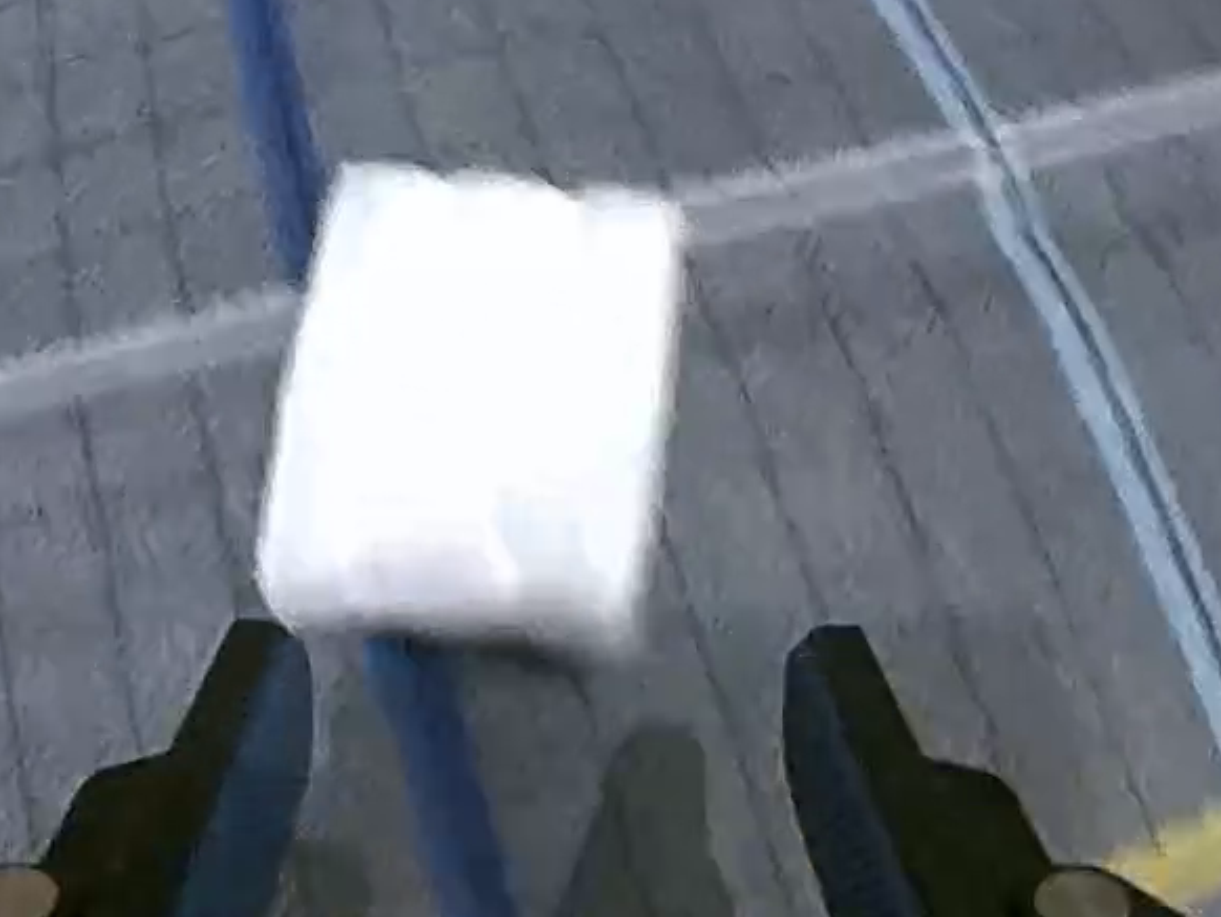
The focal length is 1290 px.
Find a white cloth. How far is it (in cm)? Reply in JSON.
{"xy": [487, 330], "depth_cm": 15.5}
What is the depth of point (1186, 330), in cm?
17.8
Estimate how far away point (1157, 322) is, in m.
0.18
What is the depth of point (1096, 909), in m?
0.07
